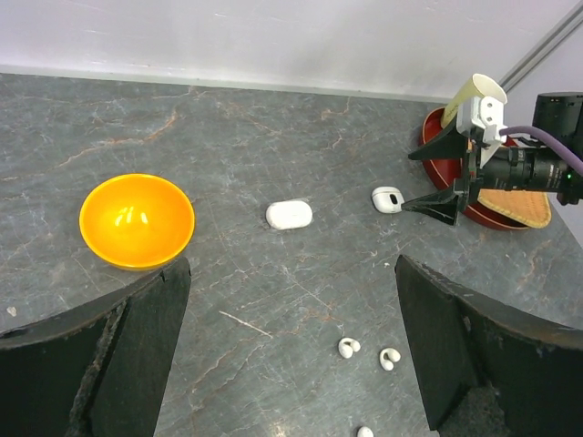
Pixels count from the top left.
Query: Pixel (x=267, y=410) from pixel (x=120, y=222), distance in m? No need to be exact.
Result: 0.26 m.
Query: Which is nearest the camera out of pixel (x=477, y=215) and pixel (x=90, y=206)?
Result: Pixel (x=90, y=206).
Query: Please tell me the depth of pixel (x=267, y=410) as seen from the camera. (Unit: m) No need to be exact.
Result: 0.38 m.
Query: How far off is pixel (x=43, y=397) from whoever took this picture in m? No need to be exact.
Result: 0.06 m.
